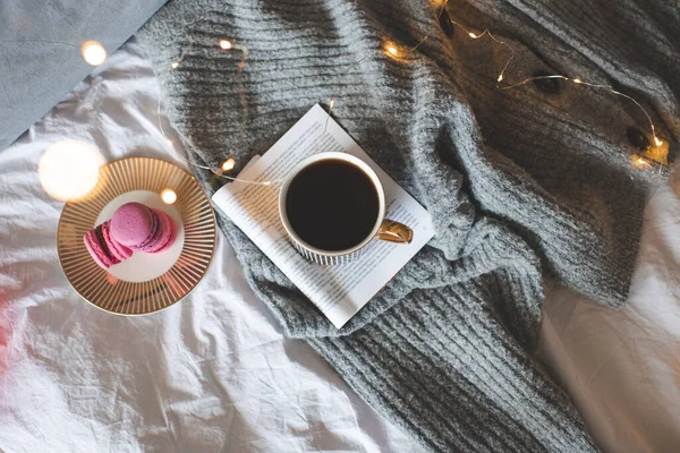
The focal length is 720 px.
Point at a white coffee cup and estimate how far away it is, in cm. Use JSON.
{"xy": [375, 232], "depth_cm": 62.3}
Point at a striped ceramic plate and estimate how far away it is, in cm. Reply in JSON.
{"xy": [141, 268], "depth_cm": 66.7}
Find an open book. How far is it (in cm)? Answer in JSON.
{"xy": [273, 238], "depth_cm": 67.1}
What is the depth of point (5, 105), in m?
0.666
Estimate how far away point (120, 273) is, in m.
0.666
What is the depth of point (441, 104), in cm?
64.4
